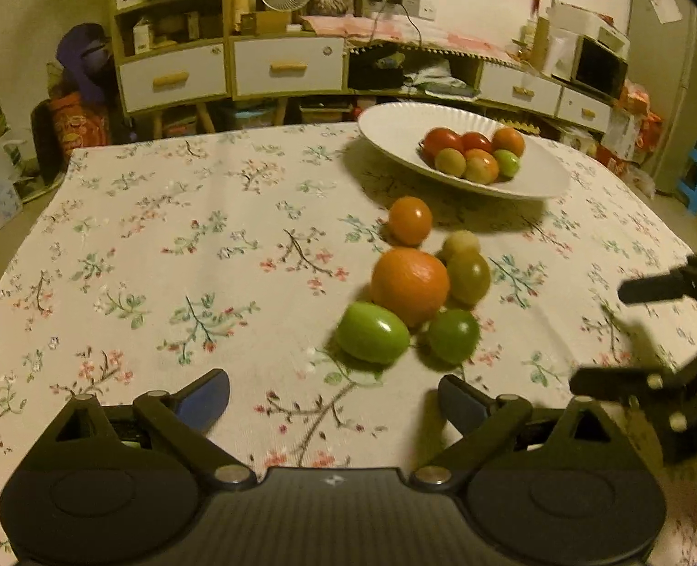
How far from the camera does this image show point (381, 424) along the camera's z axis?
0.14 meters

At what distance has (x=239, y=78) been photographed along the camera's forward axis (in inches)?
36.21

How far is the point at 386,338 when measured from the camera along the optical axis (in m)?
0.15

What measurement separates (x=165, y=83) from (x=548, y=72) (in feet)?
5.01

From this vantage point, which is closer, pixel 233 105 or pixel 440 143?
pixel 440 143

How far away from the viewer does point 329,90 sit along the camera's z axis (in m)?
1.03

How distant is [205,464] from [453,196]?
0.892ft

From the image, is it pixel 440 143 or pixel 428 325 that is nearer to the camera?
pixel 428 325

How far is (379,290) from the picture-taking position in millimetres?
165

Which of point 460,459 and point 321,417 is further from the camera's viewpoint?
point 321,417

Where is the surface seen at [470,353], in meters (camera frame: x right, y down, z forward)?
(0.060, 0.034, 0.157)

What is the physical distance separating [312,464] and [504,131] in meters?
0.33

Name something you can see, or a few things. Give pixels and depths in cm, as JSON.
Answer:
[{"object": "white plate", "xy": [546, 185], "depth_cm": 26.4}, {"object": "orange tomato", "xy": [409, 219], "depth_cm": 21.7}, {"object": "table", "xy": [160, 257], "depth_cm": 19.9}]

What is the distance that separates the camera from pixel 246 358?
0.16 metres

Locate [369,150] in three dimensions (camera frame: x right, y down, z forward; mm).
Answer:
(22, -134, 326)

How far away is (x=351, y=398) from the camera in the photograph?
0.15m

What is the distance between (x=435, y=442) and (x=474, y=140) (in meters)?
0.28

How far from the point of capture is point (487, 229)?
0.25 metres
